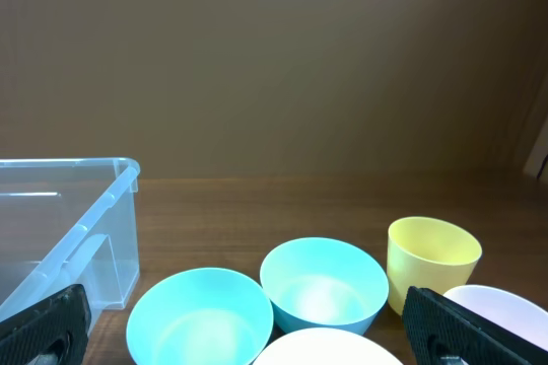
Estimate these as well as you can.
### Quick question: if the gripper goes left, does it move away from the blue bowl @ (200, 322)? Format: JSON
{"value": false}

### What horizontal direction, left or right, takes the yellow cup to the blue bowl @ (200, 322) in this picture? Format: JSON
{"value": "left"}

### Seen in the photo, is the blue bowl @ (200, 322) positioned left or right of the container @ (47, 208)? Format: JSON
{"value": "right"}

### In image coordinates, must the container @ (47, 208) move up or down to reach the blue bowl @ (200, 322)? Format: JSON
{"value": "down"}

### If you start at the yellow cup and move toward the blue bowl @ (200, 322) in the picture, do you go down or up? Format: JSON
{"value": "down"}

